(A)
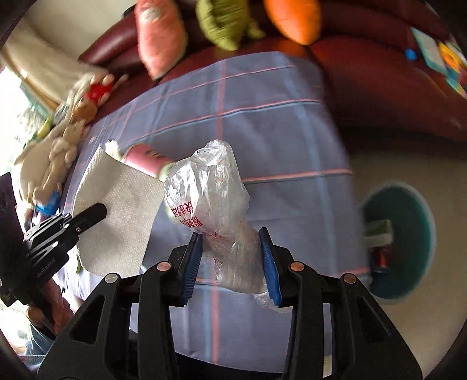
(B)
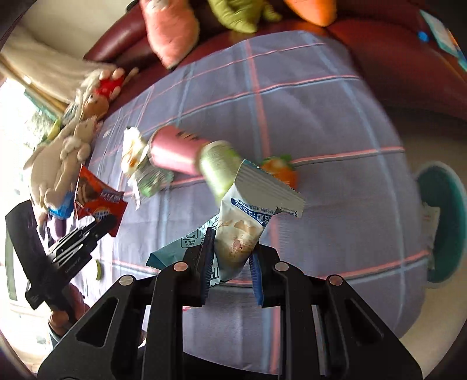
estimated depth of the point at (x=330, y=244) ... 17.4 cm
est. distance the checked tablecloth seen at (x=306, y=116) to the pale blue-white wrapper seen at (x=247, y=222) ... 21.7 cm
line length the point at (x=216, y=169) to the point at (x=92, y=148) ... 68.2 cm
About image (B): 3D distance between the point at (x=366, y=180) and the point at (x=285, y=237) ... 12.5 cm
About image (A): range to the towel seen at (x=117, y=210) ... 16.8 cm
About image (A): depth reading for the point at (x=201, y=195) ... 9.2 cm
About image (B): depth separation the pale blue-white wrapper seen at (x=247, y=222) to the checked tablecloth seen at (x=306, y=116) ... 14.1 cm
